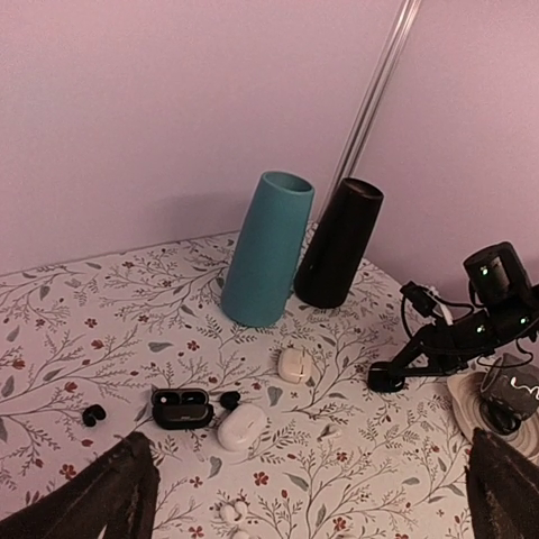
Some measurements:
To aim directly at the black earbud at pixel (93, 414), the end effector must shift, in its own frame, down.
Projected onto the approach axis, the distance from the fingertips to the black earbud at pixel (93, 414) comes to 17 cm.
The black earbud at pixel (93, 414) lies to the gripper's left.
